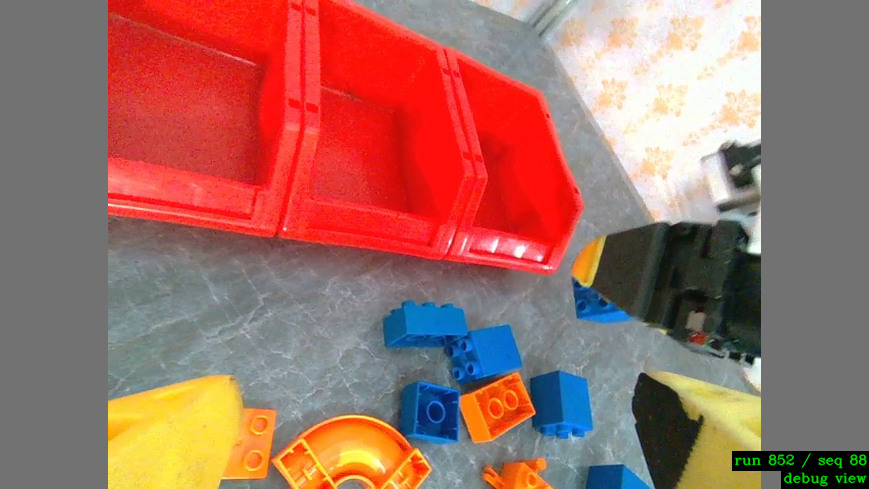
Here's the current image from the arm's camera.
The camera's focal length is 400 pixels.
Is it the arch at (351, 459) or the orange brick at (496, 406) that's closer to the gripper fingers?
the arch

